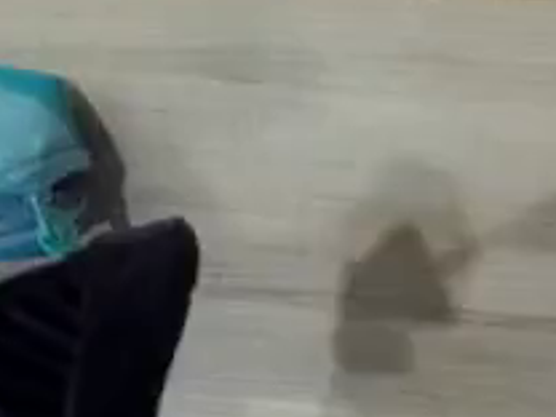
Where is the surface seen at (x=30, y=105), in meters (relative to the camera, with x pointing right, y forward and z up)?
(-0.094, 0.392, 0.040)

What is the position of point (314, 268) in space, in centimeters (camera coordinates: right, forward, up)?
(1.6, 40.7, -2.5)

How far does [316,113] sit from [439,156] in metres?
0.055

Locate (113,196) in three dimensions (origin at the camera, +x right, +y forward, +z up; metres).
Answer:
(-0.068, 0.425, 0.005)

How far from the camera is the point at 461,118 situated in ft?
1.307

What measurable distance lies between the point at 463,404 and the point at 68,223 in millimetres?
178

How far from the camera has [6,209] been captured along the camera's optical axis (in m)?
0.391

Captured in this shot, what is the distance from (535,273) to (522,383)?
1.75 inches

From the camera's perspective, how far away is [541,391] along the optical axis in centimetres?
38.6

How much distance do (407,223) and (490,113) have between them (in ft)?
0.187

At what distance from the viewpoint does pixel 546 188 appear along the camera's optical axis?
0.390 m

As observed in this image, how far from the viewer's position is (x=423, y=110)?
0.401 metres

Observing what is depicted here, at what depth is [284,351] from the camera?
0.407 m

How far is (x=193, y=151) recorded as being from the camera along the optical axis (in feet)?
1.376

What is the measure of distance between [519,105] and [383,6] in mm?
71

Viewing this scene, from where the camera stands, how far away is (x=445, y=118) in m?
0.400

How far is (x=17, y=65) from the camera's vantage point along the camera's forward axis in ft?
1.431
